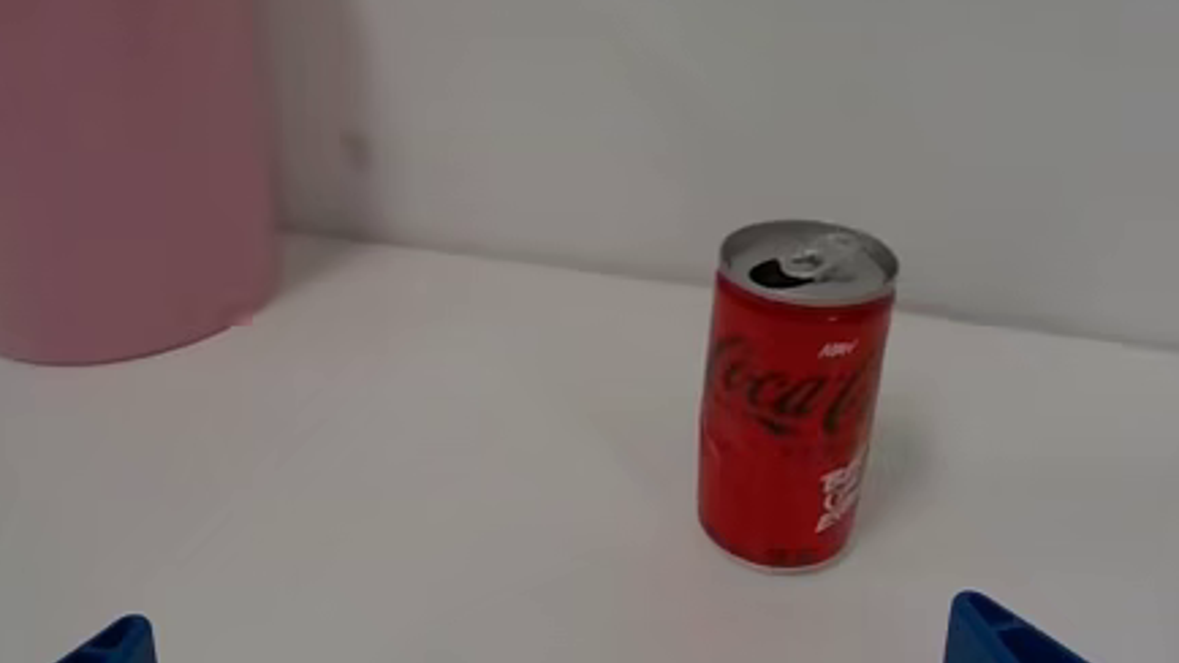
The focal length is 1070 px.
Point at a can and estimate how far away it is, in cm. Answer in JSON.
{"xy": [797, 398], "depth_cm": 30.4}
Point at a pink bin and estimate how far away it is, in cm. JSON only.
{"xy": [82, 69], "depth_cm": 39.8}
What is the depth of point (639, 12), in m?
0.458
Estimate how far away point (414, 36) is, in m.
0.493
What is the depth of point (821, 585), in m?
0.335
